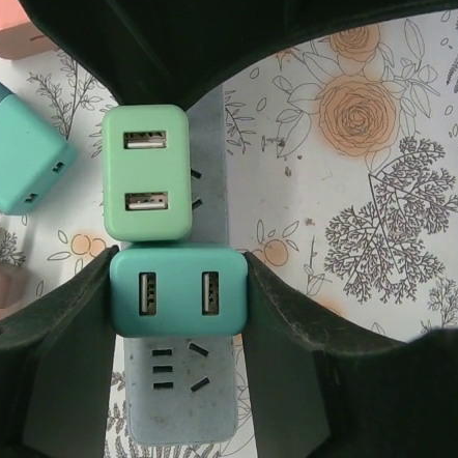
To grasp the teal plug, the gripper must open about 0.027 metres.
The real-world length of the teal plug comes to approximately 0.040 metres.
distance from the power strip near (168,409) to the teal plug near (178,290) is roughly 0.070 metres
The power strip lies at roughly 0.162 metres from the camera.
